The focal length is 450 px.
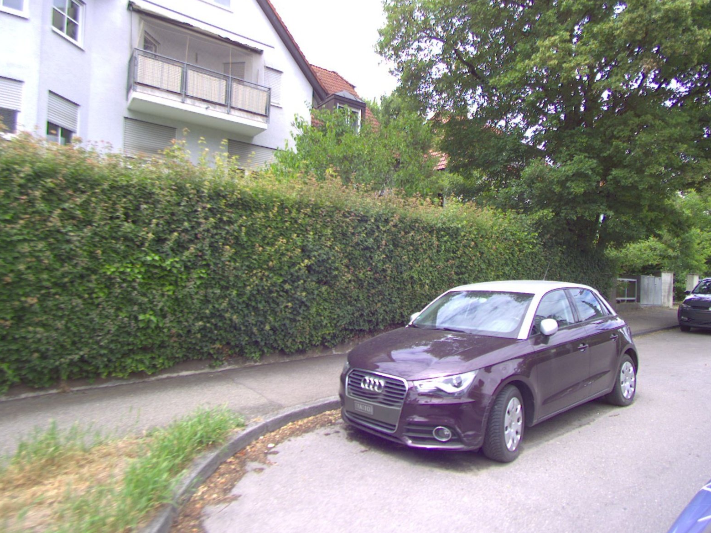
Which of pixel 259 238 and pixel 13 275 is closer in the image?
pixel 13 275

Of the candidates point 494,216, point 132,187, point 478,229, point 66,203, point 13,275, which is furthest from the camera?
point 494,216

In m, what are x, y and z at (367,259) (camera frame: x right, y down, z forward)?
(0.20, -0.11, 7.36)

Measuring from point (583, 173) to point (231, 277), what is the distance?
8538 millimetres

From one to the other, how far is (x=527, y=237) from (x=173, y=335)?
27.1 ft

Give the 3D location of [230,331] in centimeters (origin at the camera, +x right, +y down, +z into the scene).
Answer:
(-164, 83, 596)

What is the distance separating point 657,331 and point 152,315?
1183 cm

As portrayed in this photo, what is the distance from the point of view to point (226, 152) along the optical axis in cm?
579

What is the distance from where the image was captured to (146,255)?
5.10 metres

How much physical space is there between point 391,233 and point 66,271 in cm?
476

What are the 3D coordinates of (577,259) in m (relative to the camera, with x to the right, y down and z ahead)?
(6.05, -0.18, 12.37)

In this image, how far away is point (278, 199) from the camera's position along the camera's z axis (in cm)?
635

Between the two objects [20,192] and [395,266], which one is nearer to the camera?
[20,192]

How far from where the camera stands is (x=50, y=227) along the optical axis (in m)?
4.52

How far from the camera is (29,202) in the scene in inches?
175

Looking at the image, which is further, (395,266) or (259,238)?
(395,266)

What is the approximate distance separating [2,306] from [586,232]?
42.0ft

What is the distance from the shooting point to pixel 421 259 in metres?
8.16

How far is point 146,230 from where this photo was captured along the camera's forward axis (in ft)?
16.8

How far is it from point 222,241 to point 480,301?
10.6ft

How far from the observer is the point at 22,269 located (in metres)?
4.33

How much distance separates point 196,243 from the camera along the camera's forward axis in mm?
5507

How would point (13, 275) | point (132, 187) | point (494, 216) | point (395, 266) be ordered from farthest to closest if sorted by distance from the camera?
1. point (494, 216)
2. point (395, 266)
3. point (132, 187)
4. point (13, 275)
